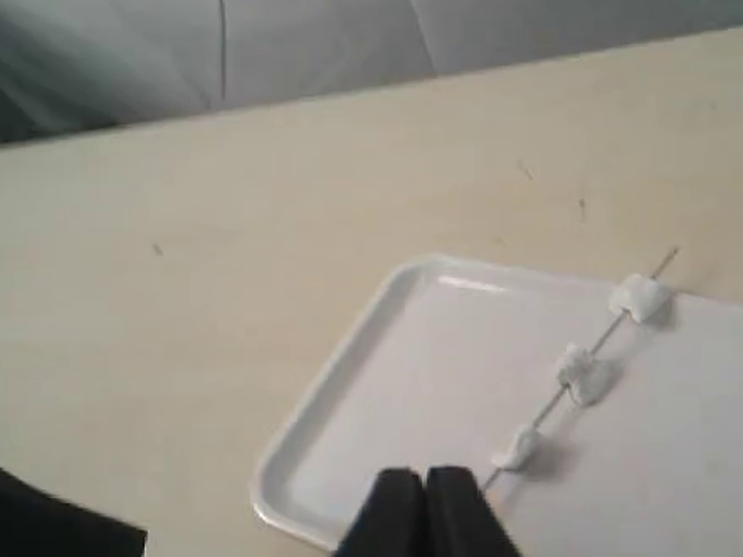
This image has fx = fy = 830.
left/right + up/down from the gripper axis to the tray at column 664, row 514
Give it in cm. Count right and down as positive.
+10.8, +14.3
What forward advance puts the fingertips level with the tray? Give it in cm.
21.1
